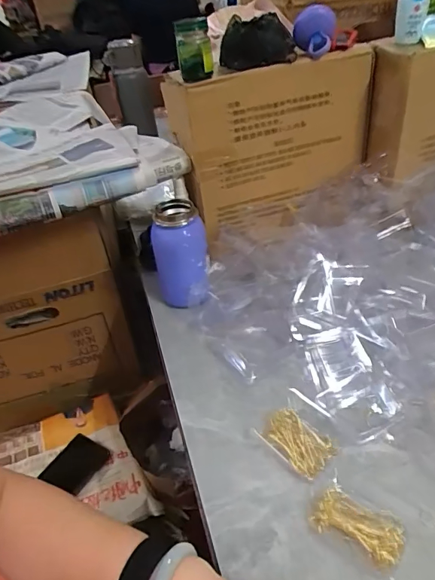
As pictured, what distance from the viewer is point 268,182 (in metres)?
0.67

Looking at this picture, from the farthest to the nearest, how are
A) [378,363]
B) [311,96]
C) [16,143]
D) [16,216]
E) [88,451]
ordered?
[16,143], [88,451], [311,96], [16,216], [378,363]

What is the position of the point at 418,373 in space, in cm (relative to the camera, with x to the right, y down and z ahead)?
(21.9, 9.2, 46.8)

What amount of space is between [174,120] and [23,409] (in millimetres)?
634

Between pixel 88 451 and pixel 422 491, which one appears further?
pixel 88 451

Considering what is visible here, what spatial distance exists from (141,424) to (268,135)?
21.83 inches

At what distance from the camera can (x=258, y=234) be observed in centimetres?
66.5

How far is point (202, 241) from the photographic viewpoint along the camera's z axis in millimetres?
575

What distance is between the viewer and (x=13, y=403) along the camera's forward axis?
2.786ft

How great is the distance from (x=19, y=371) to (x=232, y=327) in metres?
0.47

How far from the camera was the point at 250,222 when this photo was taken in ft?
2.28

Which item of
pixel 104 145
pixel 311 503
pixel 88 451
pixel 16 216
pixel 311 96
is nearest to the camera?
pixel 311 503

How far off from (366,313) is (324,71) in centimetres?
34.2

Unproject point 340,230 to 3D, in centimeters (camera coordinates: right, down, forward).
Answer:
(18.2, -8.8, 63.3)

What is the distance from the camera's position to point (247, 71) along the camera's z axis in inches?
21.90

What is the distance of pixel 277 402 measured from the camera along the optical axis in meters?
0.47

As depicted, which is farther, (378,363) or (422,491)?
(378,363)

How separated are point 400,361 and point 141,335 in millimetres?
828

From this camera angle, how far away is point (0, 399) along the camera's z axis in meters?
0.83

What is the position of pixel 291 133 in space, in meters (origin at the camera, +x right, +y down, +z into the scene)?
(0.110, -0.232, 0.637)

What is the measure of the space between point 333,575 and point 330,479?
0.08 metres

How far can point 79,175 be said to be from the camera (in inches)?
23.33

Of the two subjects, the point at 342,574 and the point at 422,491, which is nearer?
the point at 342,574
